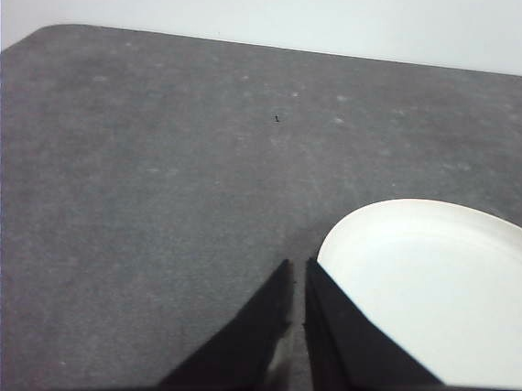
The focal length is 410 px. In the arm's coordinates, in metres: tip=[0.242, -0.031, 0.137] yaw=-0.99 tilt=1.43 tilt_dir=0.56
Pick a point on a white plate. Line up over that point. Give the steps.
White plate: pixel (483, 301)
Spot straight below the gripper: below the picture
Offset right in the picture ≈ 0.144 m
Offset up in the picture ≈ 0.117 m
Picture right, in the arm's axes = (cos(yaw), sin(yaw)) = (cos(-0.99), sin(-0.99)) = (0.549, -0.836)
Picture up, in the arm's axes = (-sin(yaw), cos(yaw)) = (0.836, 0.549)
Move = offset right * picture right + offset up * picture up = 0.144 * (0.549, -0.836) + 0.117 * (0.836, 0.549) = (0.177, -0.056) m
Target = tip + move = (0.242, -0.031) + (0.177, -0.056) = (0.419, -0.087) m
Distance to move = sqrt(0.177^2 + (-0.056)^2) = 0.186 m
Already lined up (within 0.02 m)? 0.186 >= 0.02, so no
